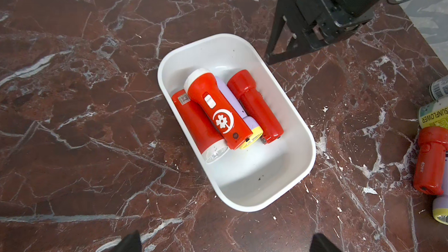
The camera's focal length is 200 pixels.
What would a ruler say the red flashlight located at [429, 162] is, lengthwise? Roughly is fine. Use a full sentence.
The real-world length of the red flashlight located at [429, 162] comes to approximately 13 centimeters.
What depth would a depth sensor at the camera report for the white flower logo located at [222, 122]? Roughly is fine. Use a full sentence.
The white flower logo located at [222, 122] has a depth from the camera of 27 centimeters.
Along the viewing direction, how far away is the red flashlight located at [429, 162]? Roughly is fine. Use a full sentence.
Measured from the camera, the red flashlight located at [429, 162] is 36 centimeters away.
